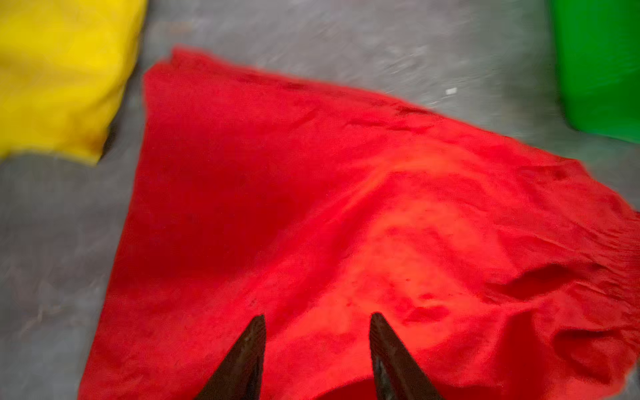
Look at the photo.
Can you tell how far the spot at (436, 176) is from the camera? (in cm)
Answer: 23.9 centimeters
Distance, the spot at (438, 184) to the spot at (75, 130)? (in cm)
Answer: 29.6 centimeters
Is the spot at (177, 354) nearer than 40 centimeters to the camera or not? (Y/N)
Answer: Y
